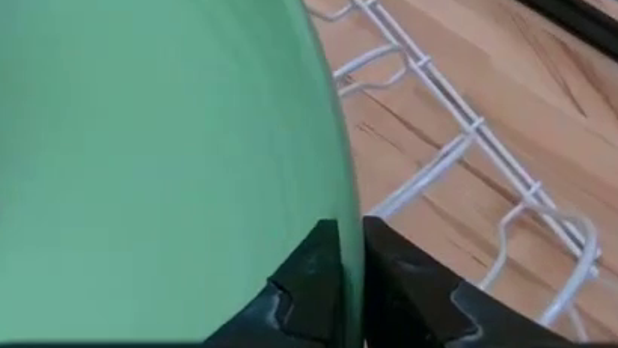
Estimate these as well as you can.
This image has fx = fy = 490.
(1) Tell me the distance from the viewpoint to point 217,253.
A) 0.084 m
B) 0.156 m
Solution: B
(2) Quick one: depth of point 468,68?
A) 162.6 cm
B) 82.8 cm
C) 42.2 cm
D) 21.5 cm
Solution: C
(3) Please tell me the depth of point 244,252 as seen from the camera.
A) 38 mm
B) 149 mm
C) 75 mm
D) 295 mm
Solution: B
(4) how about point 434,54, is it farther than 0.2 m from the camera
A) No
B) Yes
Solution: B
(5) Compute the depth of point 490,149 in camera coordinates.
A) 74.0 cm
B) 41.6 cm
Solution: B
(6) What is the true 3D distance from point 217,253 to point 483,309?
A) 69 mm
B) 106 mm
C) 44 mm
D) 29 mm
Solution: B
